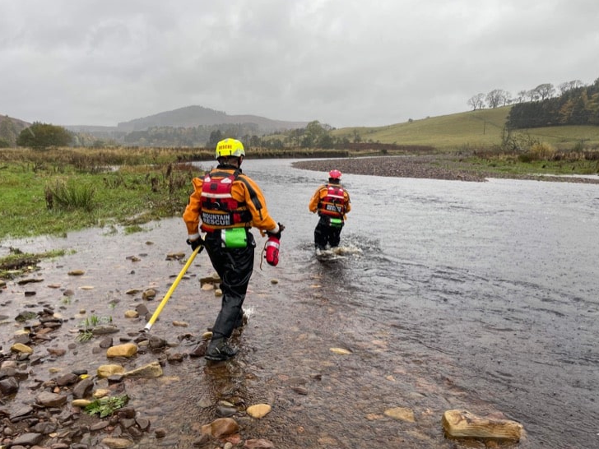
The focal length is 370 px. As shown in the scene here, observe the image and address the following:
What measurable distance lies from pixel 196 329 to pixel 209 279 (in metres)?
2.67

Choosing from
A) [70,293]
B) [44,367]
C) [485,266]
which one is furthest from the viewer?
[485,266]

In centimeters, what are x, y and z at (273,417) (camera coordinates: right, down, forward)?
(-32, 238, 460)

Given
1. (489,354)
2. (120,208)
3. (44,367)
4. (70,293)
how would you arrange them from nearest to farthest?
(44,367) → (489,354) → (70,293) → (120,208)

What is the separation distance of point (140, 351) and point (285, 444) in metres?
3.10

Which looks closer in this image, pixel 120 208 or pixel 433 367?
pixel 433 367

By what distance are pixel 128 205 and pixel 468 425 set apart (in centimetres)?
1925

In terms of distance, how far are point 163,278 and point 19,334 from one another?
356 centimetres

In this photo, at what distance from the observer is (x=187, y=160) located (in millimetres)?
60593

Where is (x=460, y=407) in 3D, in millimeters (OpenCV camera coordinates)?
(2133, 2428, 4956)

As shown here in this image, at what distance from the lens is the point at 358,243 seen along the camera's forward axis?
14.2 metres

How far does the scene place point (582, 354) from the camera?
6.53m

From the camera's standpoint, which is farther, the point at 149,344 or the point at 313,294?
the point at 313,294

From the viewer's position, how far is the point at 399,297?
29.6ft

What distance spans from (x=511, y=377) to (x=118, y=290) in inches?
318

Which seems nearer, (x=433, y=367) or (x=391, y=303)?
(x=433, y=367)

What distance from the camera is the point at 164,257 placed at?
451 inches

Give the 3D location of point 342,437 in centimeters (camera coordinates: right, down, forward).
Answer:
(50, 246, 431)

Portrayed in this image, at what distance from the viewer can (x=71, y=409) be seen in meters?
4.54

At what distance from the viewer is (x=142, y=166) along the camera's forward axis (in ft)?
131

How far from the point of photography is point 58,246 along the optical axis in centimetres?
1217

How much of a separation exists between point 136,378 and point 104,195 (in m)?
18.9

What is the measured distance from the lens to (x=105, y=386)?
505cm
